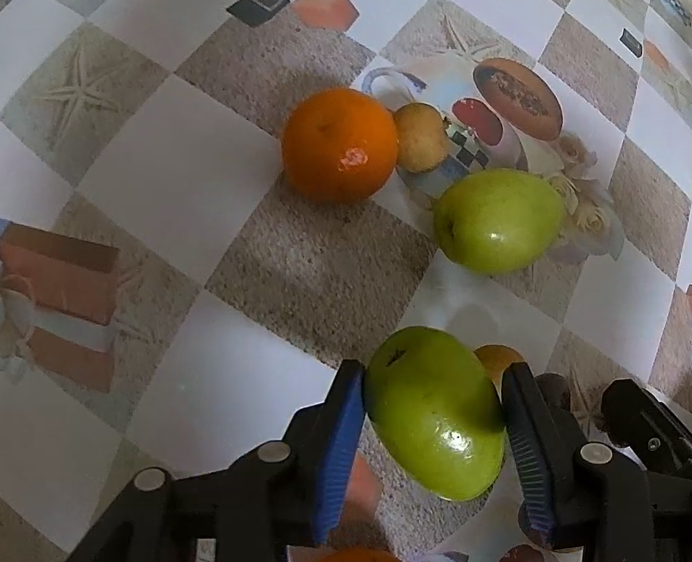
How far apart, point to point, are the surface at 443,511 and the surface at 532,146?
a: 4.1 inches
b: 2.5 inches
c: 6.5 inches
c
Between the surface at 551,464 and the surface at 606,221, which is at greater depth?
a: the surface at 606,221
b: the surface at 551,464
a
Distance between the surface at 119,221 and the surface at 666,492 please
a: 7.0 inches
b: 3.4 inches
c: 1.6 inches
a
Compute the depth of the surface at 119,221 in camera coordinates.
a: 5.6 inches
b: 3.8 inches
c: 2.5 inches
a
